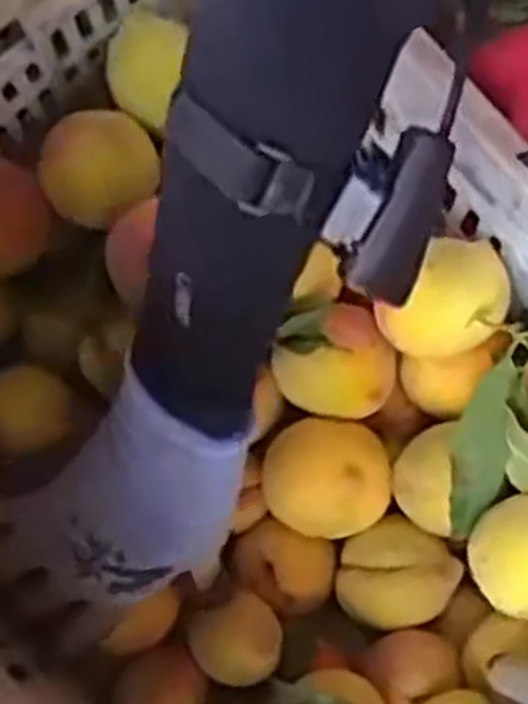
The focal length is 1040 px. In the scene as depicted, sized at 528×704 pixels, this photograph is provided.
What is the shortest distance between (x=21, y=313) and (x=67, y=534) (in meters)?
0.157

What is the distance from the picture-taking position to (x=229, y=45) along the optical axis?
39.0 cm

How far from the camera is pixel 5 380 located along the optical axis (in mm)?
591

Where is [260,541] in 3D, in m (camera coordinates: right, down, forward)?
(-0.002, 0.106, 0.573)

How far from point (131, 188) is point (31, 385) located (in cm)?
12.6

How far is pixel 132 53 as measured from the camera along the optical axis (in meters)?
0.573

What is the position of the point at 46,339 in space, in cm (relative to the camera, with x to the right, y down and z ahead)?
(-12.3, -0.6, 59.8)

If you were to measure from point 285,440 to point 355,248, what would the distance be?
172mm

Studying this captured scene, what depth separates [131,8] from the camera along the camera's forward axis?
1.888ft

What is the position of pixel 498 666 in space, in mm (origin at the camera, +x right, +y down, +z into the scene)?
(115, 154, 493)

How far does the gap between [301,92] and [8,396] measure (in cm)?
27.2

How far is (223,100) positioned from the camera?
39.2cm

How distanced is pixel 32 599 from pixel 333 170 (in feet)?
0.840

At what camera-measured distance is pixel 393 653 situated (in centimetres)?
55.4

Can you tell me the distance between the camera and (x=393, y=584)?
21.84 inches

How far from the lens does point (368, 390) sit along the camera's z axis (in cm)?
54.3

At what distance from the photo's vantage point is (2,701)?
1.474 feet
